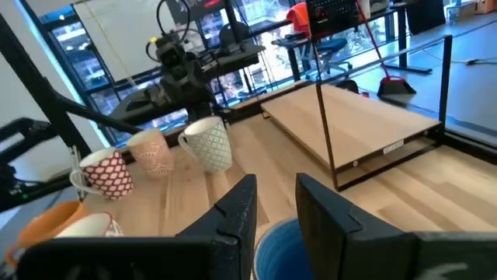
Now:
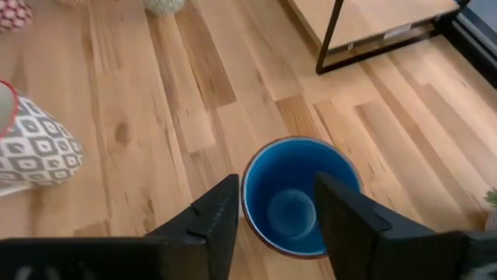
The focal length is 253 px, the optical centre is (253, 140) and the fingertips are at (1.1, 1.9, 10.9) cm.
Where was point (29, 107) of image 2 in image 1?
[116, 228]
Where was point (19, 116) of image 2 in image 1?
[109, 231]
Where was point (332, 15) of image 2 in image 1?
[326, 138]
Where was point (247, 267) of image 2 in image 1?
out of view
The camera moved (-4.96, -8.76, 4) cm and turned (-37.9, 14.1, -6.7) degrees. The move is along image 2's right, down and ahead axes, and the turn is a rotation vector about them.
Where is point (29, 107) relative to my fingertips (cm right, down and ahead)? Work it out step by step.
Match in image 1: (116, 228)
Lens distortion: small
Without the rotation = (116, 228) rotated by (37.9, -14.1, 6.7) degrees = (15, 29)
Disparity in y = 29 - 107 = -78 px
Pixels from centre = 29 - 140 = -111 px
Depth = (focal length · move down - pixels from centre · move ahead) / disparity = (253 · (-8.76) - (-111) · 4) / (-78) = (-2216.28 - (-444)) / (-78) = -1772.28 / (-78) = 22.7 cm
Right of the camera ≈ -20.4 cm
Down from the camera ≈ -3.0 cm
From the fingertips = (right, down, depth) - fingertips = (-20.4, -3.0, 22.7) - (1.1, 1.9, 10.9) = (-21.5, -4.9, 11.8) cm
If I closed now, would that point be between the fingertips? no
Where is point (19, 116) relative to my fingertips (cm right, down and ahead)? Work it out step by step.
Match in image 1: (109, 231)
Lens distortion: small
Without the rotation = (109, 231) rotated by (37.9, -14.1, 6.7) degrees = (6, 31)
Disparity in y = 31 - 116 = -85 px
Pixels from centre = 31 - 140 = -109 px
Depth = (focal length · move down - pixels from centre · move ahead) / disparity = (253 · (-8.76) - (-109) · 4) / (-85) = (-2216.28 - (-436)) / (-85) = -1780.28 / (-85) = 20.9 cm
Right of the camera ≈ -19.6 cm
Down from the camera ≈ -2.0 cm
From the fingertips = (right, down, depth) - fingertips = (-19.6, -2.0, 20.9) - (1.1, 1.9, 10.9) = (-20.7, -3.9, 10.0) cm
If I closed now, would that point be between the fingertips? no
